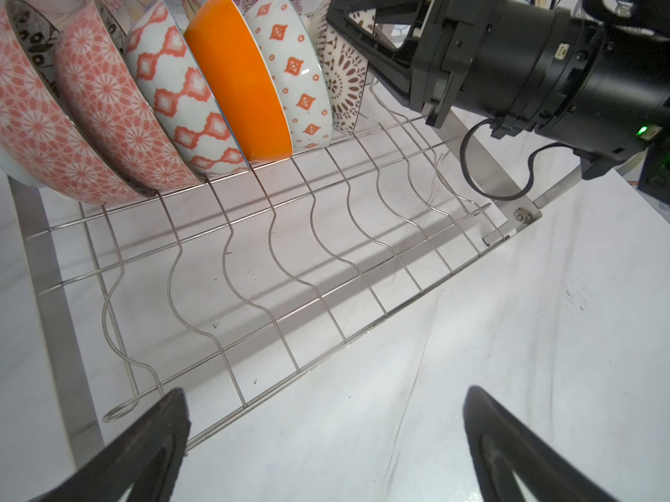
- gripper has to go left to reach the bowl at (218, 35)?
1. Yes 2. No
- 1. Yes
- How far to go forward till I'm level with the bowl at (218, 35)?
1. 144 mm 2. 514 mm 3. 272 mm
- 1. 144 mm
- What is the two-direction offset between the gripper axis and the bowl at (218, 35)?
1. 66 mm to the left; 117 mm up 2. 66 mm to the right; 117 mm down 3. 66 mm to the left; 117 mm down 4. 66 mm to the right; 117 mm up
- 1. 66 mm to the left; 117 mm up
